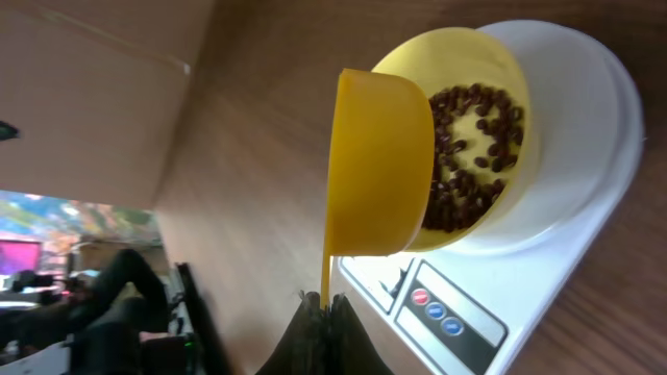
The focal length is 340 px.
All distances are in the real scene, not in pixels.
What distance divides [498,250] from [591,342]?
64 mm

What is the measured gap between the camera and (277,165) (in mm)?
451

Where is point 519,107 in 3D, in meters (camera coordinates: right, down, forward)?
(0.101, -0.042, 0.179)

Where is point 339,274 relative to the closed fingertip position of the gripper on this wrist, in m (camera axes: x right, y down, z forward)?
(0.009, 0.049, 0.230)

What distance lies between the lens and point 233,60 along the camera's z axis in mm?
640

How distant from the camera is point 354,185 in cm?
10.1

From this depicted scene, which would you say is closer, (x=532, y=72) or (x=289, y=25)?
(x=532, y=72)

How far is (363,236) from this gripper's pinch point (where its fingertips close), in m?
0.02

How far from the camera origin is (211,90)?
0.71m

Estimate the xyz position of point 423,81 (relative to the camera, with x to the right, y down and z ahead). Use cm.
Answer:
(6.0, -6.7, 21.6)

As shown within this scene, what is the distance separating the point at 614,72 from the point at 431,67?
89mm

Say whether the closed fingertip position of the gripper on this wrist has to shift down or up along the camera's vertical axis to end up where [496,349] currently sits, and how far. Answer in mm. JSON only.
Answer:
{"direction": "down", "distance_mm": 57}

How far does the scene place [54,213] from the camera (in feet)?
7.09

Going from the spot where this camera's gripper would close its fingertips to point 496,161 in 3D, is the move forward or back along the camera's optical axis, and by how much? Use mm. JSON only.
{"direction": "forward", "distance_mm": 88}

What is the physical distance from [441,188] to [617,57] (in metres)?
0.12

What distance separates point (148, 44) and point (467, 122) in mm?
817

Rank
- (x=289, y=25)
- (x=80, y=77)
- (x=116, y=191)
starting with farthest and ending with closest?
(x=116, y=191) → (x=80, y=77) → (x=289, y=25)

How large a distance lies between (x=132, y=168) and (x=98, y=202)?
0.399ft

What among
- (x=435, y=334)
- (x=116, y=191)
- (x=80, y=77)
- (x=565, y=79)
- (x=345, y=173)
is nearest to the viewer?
(x=345, y=173)

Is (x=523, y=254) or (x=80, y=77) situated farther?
(x=80, y=77)

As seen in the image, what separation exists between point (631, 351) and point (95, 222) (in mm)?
2805

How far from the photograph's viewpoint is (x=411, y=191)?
0.340ft

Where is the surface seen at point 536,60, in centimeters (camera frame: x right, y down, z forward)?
(11.1, -6.8, 18.1)

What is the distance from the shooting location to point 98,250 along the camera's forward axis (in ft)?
7.48

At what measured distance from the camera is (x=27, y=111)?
0.71 metres

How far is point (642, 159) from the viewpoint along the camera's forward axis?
6.79 inches

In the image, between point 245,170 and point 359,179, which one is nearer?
point 359,179
